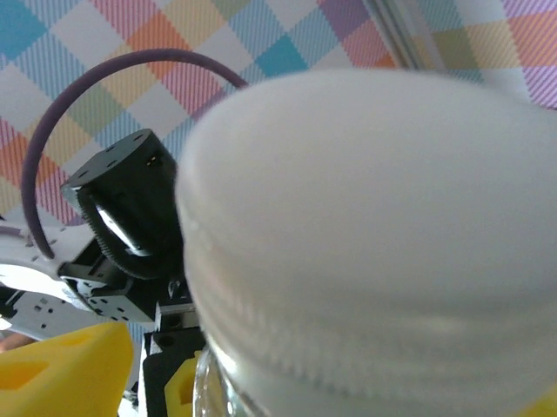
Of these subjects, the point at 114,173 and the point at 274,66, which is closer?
the point at 114,173

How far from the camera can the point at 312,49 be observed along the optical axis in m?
0.72

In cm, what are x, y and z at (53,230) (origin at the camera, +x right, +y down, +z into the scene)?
(-19.8, 1.9, 30.3)

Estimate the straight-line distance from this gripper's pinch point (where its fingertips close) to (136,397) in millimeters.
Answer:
487

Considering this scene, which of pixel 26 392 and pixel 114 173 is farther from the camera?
pixel 114 173

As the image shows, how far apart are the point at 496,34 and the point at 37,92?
31.53 inches

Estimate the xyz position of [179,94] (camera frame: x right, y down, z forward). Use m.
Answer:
(-0.187, -0.229, 0.674)

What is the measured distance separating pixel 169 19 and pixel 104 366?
0.69m

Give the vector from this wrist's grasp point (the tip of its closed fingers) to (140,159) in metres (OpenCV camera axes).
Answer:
(-0.076, -0.063, 0.097)

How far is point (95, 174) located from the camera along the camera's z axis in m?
0.19

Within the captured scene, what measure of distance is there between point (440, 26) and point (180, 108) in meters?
0.53

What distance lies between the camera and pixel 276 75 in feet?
2.36

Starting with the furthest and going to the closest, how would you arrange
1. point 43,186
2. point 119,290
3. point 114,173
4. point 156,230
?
point 43,186 → point 119,290 → point 156,230 → point 114,173

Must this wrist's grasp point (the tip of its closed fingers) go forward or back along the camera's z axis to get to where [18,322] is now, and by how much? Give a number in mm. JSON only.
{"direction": "forward", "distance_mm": 303}

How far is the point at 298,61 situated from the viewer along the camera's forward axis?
0.72 m

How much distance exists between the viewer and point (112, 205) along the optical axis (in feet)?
0.62

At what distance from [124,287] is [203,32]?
57.0 centimetres

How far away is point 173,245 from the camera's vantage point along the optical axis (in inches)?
8.33

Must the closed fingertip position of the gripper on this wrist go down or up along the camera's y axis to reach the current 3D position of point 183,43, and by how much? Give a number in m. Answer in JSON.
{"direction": "up", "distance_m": 0.353}

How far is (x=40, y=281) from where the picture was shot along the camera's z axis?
29.0cm

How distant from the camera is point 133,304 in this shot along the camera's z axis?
0.24 meters

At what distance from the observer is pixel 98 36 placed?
605 mm

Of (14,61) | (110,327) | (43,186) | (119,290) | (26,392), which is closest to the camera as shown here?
(26,392)

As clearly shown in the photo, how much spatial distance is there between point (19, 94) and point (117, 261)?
57.2cm

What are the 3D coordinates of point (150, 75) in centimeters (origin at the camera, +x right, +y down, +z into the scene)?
(-23.5, -25.7, 64.8)

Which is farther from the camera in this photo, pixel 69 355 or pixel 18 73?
pixel 18 73

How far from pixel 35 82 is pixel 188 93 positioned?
0.27 meters
